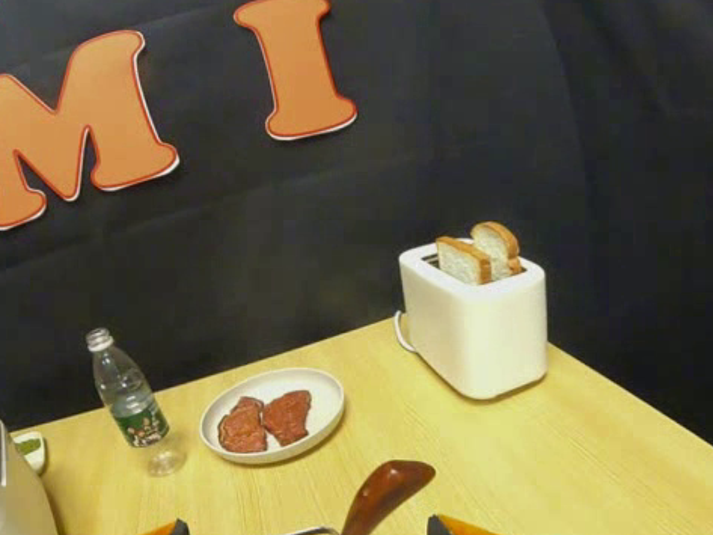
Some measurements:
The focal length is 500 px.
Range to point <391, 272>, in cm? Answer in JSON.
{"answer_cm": 92}
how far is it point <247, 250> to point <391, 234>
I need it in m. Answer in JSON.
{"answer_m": 0.27}
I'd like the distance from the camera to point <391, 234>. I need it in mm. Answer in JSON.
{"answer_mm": 895}
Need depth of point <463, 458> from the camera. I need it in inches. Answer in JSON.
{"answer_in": 18}
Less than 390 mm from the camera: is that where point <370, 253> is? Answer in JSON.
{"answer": false}
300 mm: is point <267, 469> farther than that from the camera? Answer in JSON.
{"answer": true}
